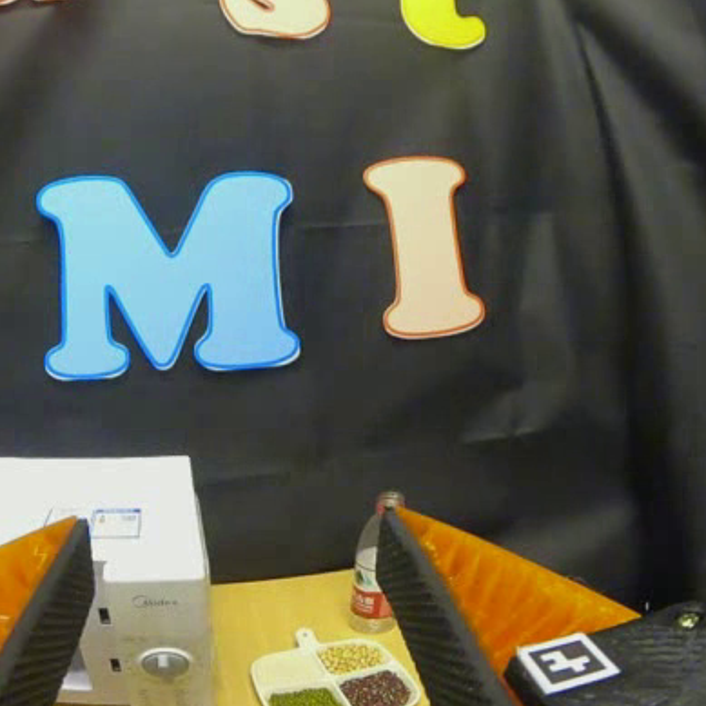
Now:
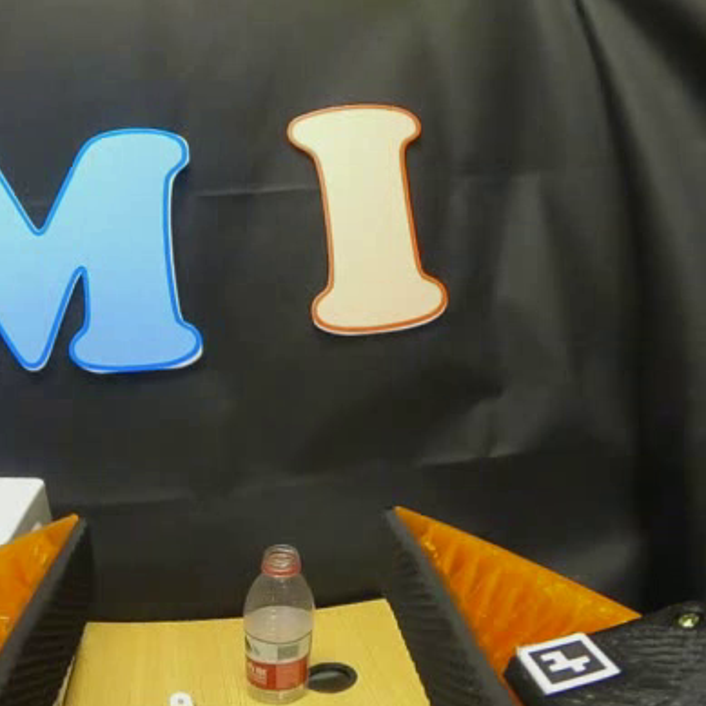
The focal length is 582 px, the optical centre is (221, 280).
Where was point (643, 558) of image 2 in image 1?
[638, 516]
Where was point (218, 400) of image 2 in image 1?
[310, 391]
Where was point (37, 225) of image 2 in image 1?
[169, 249]
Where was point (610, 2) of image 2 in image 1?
[614, 69]
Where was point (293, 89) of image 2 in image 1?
[366, 139]
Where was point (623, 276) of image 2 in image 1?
[616, 293]
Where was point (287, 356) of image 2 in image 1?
[363, 356]
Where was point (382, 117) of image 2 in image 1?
[436, 166]
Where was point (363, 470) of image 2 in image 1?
[421, 445]
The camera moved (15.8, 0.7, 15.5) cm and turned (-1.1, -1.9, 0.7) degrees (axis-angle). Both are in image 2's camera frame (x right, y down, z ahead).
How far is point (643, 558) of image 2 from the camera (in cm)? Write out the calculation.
Same point in image 1: (638, 516)
Lens distortion: too large to triangulate
Depth ≈ 53.3 cm
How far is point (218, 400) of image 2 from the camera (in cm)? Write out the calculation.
Same point in image 1: (310, 391)
Lens distortion: too large to triangulate
Depth ≈ 63.2 cm
